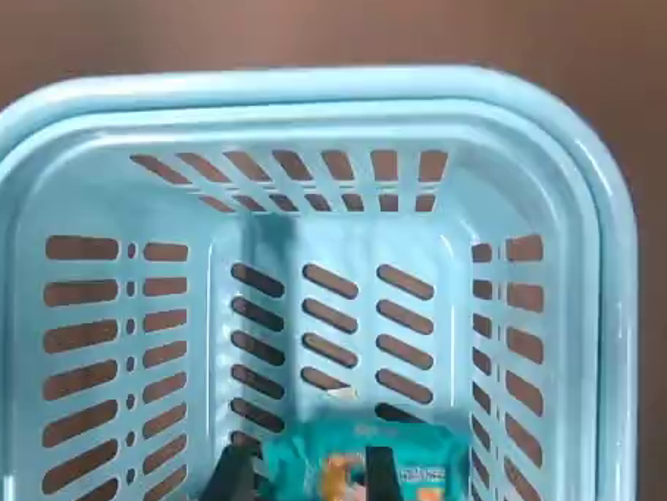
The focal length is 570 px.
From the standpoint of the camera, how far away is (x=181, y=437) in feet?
1.156

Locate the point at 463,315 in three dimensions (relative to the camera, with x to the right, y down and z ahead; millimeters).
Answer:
(81, 40, 351)

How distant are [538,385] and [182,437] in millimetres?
234

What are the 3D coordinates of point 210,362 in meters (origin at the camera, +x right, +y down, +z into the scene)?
(-0.081, 0.074, 0.373)

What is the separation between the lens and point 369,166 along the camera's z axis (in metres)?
0.241

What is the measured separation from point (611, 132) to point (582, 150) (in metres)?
0.203

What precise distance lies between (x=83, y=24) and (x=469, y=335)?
33.3 centimetres

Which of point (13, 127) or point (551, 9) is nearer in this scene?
point (13, 127)

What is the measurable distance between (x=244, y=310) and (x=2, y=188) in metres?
0.187

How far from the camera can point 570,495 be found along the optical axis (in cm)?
18.1

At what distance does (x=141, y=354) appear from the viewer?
1.008 ft

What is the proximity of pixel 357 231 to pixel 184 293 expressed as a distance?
115mm

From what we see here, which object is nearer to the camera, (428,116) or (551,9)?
(428,116)

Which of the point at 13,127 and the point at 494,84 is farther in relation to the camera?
the point at 13,127

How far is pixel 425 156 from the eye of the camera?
0.729 feet

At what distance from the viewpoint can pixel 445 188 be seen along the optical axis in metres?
0.277

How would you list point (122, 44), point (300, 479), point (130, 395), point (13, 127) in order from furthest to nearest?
point (122, 44), point (300, 479), point (130, 395), point (13, 127)

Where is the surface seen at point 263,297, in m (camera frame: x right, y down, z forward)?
(-0.045, 0.031, 0.370)

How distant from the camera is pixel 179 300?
346 millimetres

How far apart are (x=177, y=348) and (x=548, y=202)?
24.3 centimetres

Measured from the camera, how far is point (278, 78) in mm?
190

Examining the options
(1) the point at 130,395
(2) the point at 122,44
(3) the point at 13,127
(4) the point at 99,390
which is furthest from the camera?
(2) the point at 122,44

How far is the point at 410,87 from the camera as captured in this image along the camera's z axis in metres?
0.185
